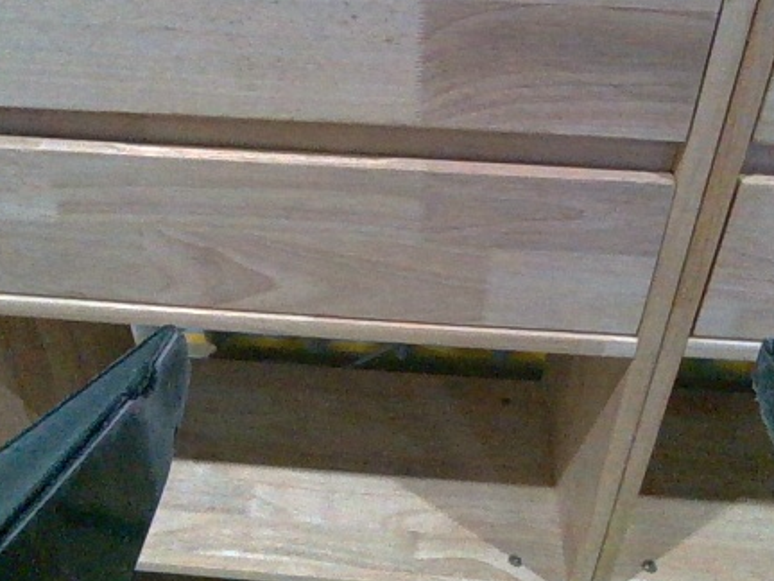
Taken left-right from the claw, the drawers @ <280, 0> is located 7.9 centimeters to the left.
Along the gripper's pointing direction, the drawers @ <280, 0> lies ahead of the fingertips by 32.8 centimeters.
